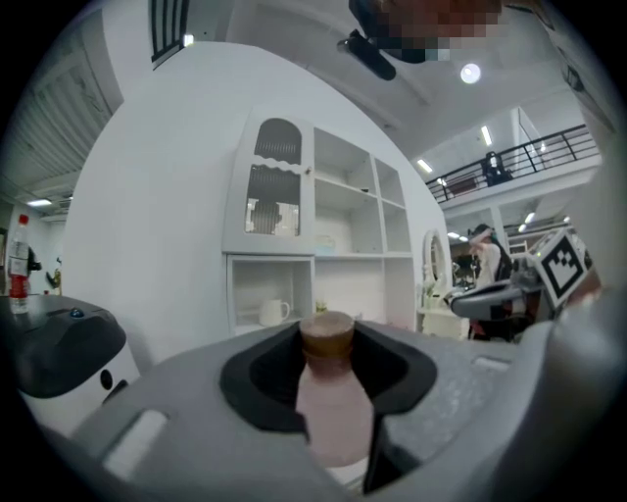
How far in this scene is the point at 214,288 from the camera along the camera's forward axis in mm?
513

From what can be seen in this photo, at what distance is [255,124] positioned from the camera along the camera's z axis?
1.457 ft

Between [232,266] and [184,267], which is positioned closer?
[232,266]

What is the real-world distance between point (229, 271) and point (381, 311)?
1019mm

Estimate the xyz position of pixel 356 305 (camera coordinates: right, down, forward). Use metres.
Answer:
(0.244, 0.352, 0.887)

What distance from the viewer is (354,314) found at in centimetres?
87.4

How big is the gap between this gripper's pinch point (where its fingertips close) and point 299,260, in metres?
0.392

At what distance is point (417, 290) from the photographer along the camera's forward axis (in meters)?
1.239

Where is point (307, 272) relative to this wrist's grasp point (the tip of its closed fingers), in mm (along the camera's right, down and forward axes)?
(-45, 27, 418)

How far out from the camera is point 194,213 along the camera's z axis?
0.505 m

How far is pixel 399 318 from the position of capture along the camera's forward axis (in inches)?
34.80

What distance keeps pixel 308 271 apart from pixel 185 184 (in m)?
0.660

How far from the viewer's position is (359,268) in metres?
0.931

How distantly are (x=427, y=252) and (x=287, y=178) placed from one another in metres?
1.595

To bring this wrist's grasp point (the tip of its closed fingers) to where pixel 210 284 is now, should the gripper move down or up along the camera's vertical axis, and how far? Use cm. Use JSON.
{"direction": "down", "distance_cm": 8.7}

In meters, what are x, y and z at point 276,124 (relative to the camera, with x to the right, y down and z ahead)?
(-0.167, -0.518, 0.487)

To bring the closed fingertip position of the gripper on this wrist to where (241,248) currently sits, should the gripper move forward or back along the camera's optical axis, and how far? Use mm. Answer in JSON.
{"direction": "forward", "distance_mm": 287}

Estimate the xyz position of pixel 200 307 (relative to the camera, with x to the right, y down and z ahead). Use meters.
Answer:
(-0.471, 0.232, 0.481)

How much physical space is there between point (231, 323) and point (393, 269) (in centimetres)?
97.3

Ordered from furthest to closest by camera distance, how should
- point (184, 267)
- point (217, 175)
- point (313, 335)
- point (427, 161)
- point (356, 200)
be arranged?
point (427, 161) > point (356, 200) > point (217, 175) > point (184, 267) > point (313, 335)

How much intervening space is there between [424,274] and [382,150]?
4.516ft

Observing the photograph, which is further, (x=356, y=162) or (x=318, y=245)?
(x=356, y=162)

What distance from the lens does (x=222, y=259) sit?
38.2 centimetres

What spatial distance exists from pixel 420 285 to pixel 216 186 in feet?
5.817

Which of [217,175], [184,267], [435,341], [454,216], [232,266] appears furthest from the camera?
[454,216]

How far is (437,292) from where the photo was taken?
1.266m

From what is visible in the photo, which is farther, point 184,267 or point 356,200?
point 356,200
